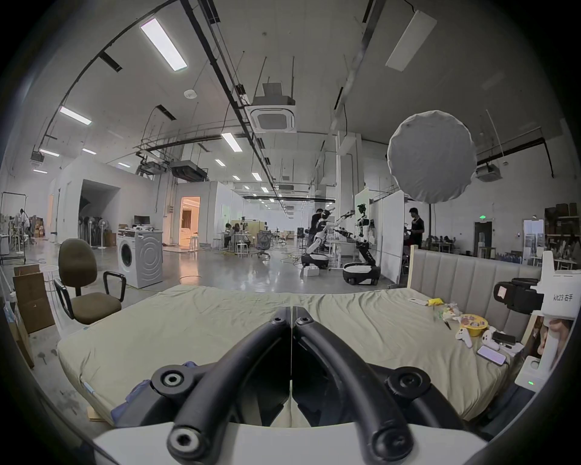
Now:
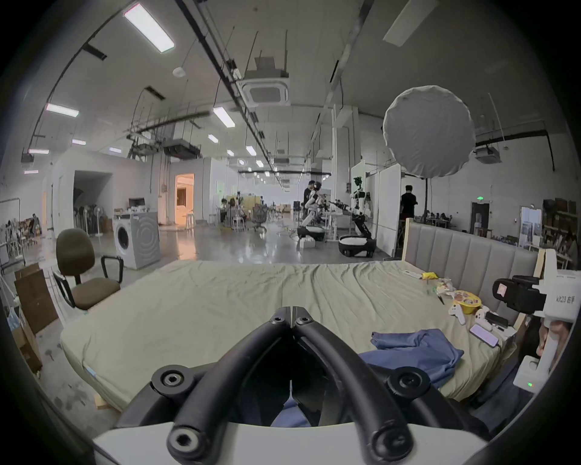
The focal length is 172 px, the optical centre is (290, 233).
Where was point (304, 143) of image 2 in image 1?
[309, 170]
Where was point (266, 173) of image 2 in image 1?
[271, 200]
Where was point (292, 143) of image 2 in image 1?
[297, 170]
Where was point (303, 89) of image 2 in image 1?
[308, 116]
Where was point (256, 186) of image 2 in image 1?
[261, 212]
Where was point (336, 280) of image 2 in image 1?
[342, 310]
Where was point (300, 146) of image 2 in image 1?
[304, 173]
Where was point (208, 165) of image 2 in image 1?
[214, 188]
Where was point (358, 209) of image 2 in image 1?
[362, 237]
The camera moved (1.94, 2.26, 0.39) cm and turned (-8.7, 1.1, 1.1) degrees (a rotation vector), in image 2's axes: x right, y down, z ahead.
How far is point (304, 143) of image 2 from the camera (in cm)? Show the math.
In image 1: (309, 170)
Lens distortion: too large to triangulate
Depth ≈ 769.4 cm
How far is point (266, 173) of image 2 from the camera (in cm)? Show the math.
In image 1: (271, 200)
Lens distortion: small
With the camera's turn undone = (271, 200) rotated by (8.7, -1.1, -1.1) degrees = (266, 172)
Shift in y = 172 - 173 = -1 px, too small to triangulate
Depth ≈ 728.3 cm
